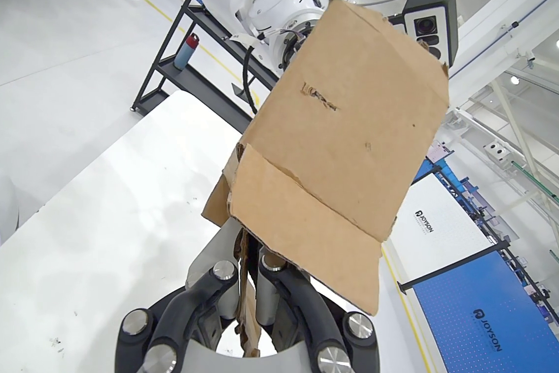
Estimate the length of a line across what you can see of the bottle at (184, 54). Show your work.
Actual span: about 21.9 cm
Opposite edges: (176, 68), (196, 34)
Span in the image = sqrt((196 - 176)^2 + (68 - 34)^2) = 39 px
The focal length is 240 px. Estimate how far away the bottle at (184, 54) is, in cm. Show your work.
Distance = focal length * actual span / span in the image = 240 * 21.9 / 39 = 134.8 cm
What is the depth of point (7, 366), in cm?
17.9
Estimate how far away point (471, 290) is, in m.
2.199
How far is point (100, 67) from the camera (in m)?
1.285
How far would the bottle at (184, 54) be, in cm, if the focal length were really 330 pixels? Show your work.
Distance = focal length * actual span / span in the image = 330 * 21.9 / 39 = 185.3 cm
